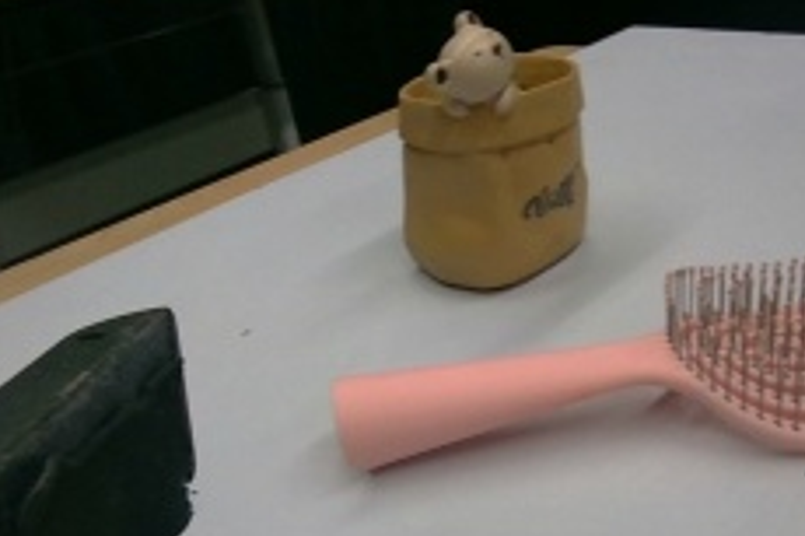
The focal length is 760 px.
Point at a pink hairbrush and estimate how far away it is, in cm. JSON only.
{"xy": [726, 366], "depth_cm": 23.0}
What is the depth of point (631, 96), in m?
0.526
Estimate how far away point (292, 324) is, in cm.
32.6
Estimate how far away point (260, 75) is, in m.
1.799
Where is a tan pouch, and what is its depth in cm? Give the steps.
Pixel: (495, 166)
Edges: (405, 175), (584, 168)
Size in the image = √((584 − 405)² + (175 − 168)²) = 179 px
Actual size ≈ 7.6 cm
Distance = focal length × actual size ÷ size in the image = 760 × 7.6 ÷ 179 = 32.3 cm
